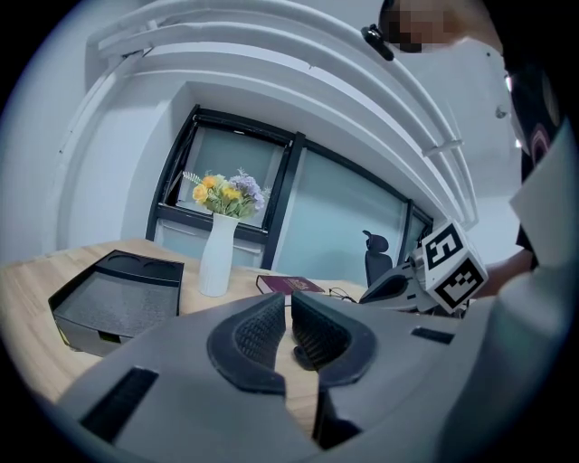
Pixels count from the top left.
Q: Determine whether the surface at 393,263 or the surface at 365,165 is closer to the camera.
1) the surface at 393,263
2) the surface at 365,165
A: 2
Q: 260 cm — is the surface at 315,207 closer than that to the camera?
1) No
2) Yes
A: 2
Q: What's nearer the camera in this picture, the surface at 320,141 or the surface at 411,272?
1) the surface at 320,141
2) the surface at 411,272
A: 2
Q: So is the surface at 289,107 further from the camera than 200 cm, would you say?
1) Yes
2) No
A: 2
Q: How far from the surface at 365,165 is the surface at 289,107?
1) 318.6 cm
2) 169.4 cm
3) 90.0 cm
A: 3
